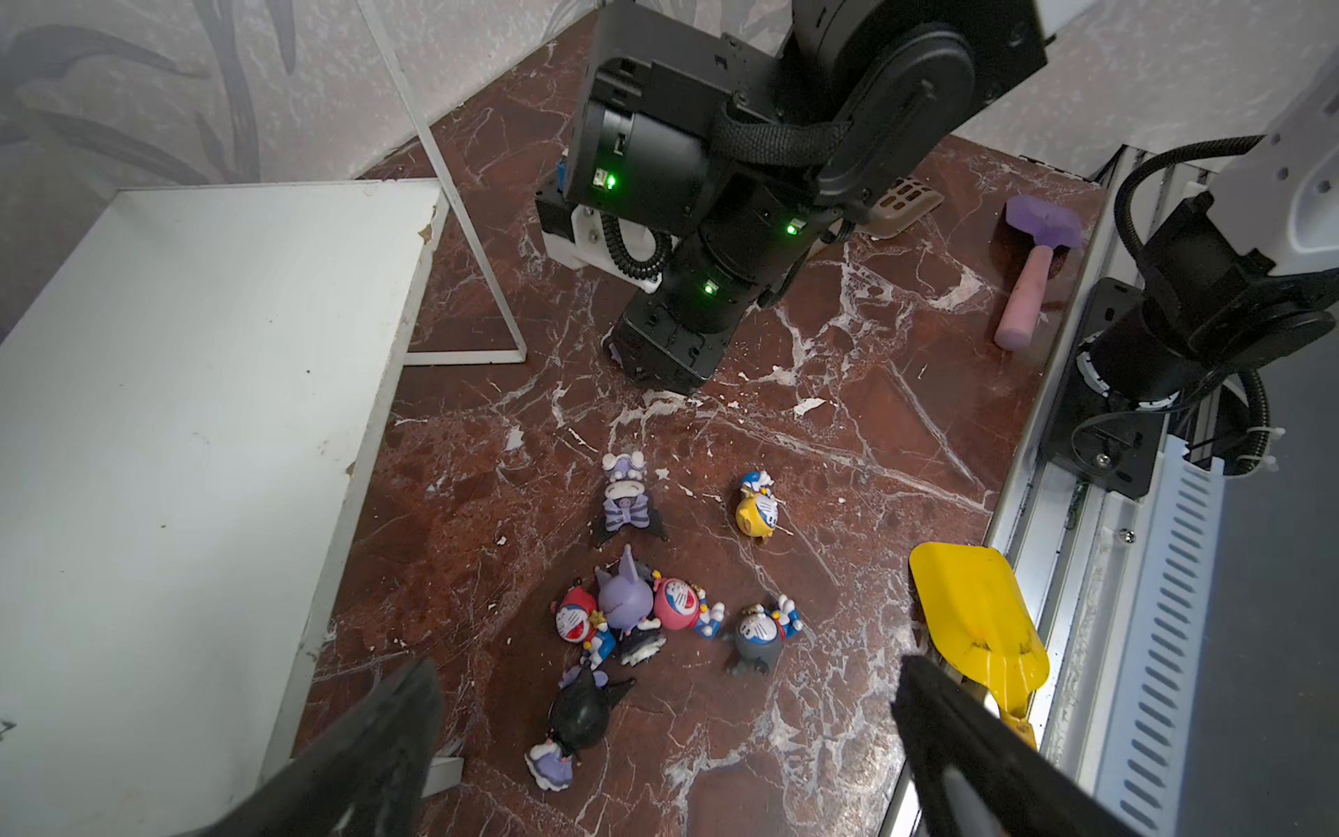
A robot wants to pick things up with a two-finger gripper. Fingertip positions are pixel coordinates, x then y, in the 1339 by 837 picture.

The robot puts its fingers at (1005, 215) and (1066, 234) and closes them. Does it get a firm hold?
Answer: No

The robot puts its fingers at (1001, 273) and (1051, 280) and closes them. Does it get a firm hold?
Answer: Yes

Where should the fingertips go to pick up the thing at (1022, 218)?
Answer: [[992, 271], [1059, 280]]

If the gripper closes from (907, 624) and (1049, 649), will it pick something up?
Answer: Yes

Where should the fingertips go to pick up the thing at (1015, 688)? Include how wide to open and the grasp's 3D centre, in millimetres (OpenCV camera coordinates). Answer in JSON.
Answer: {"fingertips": [[907, 619], [1042, 633]], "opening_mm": 84, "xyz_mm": [200, 128, 305]}

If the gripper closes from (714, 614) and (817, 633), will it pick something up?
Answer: No

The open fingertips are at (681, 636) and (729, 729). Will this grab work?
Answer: No

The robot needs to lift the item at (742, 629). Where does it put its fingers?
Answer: [[735, 608], [786, 668]]

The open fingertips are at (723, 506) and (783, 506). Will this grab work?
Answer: Yes

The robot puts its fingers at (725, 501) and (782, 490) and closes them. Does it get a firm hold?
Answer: Yes

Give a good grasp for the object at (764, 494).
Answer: [[721, 503], [787, 512]]

